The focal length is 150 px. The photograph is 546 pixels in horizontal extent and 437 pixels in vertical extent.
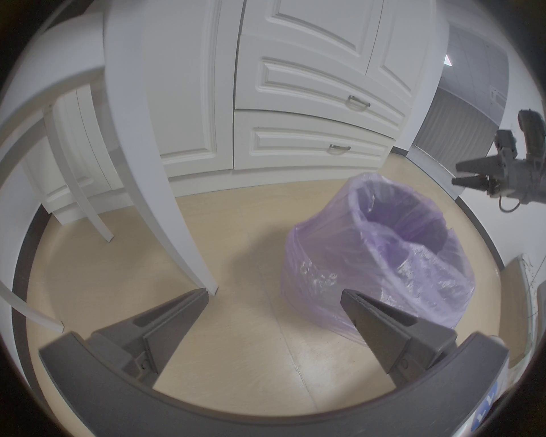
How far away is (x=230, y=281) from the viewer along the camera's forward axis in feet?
0.994

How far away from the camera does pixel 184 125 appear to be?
0.291 meters

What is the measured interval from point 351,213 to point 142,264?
1.458 ft

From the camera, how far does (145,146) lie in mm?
66

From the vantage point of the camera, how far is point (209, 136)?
0.339 meters

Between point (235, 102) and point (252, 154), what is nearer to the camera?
point (235, 102)

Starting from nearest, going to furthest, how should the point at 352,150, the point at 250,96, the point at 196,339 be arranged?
the point at 196,339 → the point at 250,96 → the point at 352,150

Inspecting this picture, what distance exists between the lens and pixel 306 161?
0.513 m

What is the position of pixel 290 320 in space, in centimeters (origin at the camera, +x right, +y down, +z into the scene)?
(3.6, 20.8, 26.4)

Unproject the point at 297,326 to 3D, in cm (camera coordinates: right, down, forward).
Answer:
(4.9, 21.8, 25.6)

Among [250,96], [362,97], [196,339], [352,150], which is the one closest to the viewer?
[196,339]

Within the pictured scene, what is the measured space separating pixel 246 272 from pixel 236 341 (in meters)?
0.149

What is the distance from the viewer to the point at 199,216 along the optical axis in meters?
0.407

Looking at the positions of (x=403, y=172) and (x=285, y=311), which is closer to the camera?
(x=285, y=311)

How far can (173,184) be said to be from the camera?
0.404 metres

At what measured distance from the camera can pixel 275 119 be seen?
0.363 metres

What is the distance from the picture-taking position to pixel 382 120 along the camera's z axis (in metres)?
0.450

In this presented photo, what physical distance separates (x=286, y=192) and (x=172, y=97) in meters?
0.446

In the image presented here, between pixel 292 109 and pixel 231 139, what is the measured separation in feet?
0.619

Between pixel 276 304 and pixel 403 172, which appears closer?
pixel 276 304

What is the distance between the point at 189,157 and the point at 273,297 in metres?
0.417

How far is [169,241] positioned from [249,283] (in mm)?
229

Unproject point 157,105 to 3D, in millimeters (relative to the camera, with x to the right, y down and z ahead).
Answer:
(-261, -258, 228)
